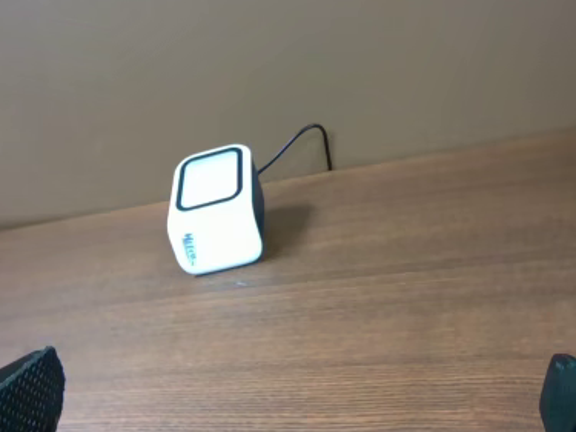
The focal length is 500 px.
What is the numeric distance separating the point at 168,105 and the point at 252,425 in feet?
1.436

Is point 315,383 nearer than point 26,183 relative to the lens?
Yes

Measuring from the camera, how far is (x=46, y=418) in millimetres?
93

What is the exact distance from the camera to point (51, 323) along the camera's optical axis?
20.09 inches

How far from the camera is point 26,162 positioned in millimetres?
732

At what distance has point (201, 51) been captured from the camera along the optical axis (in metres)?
0.592

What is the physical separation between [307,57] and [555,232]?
1.069 feet

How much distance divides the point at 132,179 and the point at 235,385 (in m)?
0.430

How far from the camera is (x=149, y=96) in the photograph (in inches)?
25.08

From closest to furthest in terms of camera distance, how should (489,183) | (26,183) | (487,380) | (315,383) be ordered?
(487,380) < (315,383) < (489,183) < (26,183)

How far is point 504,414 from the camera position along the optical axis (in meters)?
0.279

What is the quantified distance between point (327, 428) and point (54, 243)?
20.63 inches

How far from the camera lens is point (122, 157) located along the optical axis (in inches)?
27.37

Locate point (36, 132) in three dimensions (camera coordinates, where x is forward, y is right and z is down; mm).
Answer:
(701, -352, -117)

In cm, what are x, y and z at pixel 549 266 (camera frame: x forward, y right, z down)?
(36.9, 19.6, 3.8)

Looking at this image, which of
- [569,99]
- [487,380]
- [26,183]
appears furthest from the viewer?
[26,183]

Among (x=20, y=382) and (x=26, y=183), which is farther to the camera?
(x=26, y=183)

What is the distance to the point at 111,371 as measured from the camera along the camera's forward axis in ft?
1.369

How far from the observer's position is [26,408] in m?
0.086

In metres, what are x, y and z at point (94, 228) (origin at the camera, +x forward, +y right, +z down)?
(0.700, -0.268, 0.016)

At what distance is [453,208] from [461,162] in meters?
0.101

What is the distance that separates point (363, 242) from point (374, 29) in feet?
0.794
